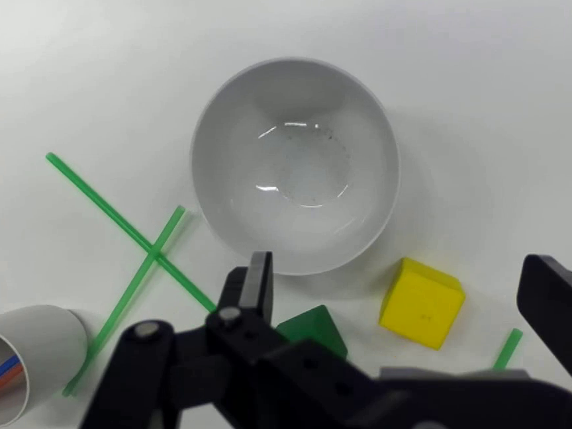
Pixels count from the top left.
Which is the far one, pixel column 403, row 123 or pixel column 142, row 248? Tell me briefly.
That would be pixel column 142, row 248.
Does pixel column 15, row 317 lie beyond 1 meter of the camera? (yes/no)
No
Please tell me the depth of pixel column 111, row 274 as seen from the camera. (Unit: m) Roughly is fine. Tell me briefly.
Close to 0.46 meters.
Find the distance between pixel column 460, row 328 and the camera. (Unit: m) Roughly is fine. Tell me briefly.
The camera is 0.38 meters from pixel column 460, row 328.
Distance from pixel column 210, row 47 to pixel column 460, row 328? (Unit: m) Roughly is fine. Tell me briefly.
Just about 0.33 meters.
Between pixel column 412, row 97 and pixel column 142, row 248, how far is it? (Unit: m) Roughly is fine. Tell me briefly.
Estimated: 0.29 meters.
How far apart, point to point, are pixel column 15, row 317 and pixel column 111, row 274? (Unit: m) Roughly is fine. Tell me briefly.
Just about 0.09 meters.
